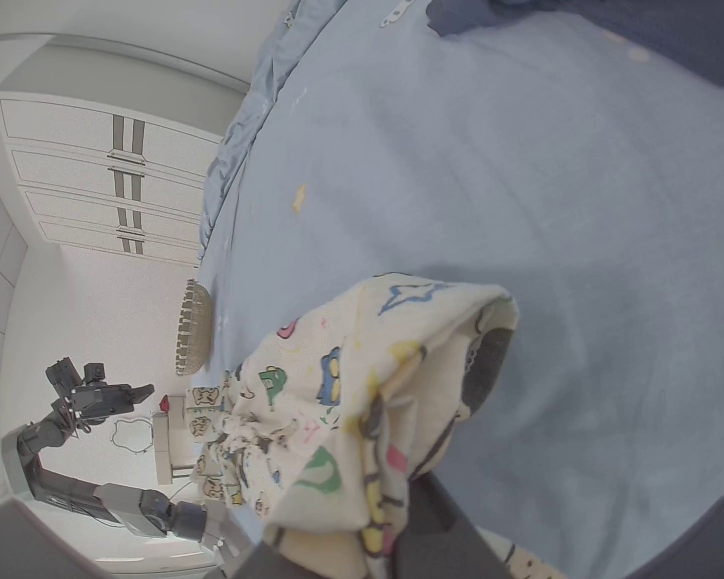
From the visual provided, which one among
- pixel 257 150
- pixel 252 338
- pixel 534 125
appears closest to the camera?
pixel 534 125

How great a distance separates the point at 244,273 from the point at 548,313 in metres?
0.419

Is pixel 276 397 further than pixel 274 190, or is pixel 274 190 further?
pixel 274 190

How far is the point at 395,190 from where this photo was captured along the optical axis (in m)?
0.149

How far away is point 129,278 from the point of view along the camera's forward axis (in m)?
2.228

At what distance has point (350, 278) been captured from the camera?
170 millimetres

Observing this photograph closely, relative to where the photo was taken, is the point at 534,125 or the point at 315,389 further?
the point at 315,389

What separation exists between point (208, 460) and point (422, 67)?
1.936ft

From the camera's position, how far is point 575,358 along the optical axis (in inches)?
2.58

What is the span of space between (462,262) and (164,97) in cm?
171.0

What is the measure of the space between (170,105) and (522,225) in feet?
5.482

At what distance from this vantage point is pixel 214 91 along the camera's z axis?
3.886ft

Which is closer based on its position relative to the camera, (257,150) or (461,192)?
(461,192)

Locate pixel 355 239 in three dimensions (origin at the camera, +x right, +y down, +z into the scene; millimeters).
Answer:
(-4, -33, 172)

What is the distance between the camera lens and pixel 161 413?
2331 mm

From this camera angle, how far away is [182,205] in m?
1.521

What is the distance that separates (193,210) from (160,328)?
193.8 centimetres

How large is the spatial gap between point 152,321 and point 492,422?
361.6 cm

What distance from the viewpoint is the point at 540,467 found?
6.4 centimetres

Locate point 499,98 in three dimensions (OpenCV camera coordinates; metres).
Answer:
(0.066, -0.093, 0.099)

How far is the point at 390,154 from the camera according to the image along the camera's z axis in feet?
0.517

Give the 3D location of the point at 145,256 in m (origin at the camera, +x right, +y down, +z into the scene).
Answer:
(-1.983, -0.323, 1.946)

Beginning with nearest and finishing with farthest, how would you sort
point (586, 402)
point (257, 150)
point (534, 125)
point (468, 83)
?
point (586, 402), point (534, 125), point (468, 83), point (257, 150)
